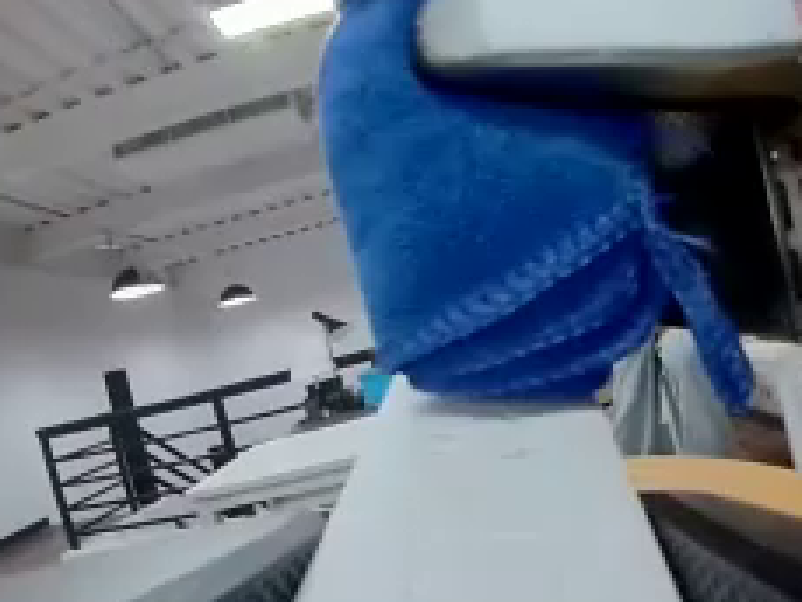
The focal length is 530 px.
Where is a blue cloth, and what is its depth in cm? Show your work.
Pixel: (520, 260)
Edges: (338, 206), (649, 122)
Size in pixels = √((649 − 338)² + (206 − 122)²) = 322 px
Physical size ≈ 6.2 cm
Distance from the camera = focal length × physical size ÷ size in pixels = 530 × 6.2 ÷ 322 = 10.2 cm
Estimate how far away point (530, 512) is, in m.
0.093
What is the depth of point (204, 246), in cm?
450.0
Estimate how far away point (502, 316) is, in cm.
9.5
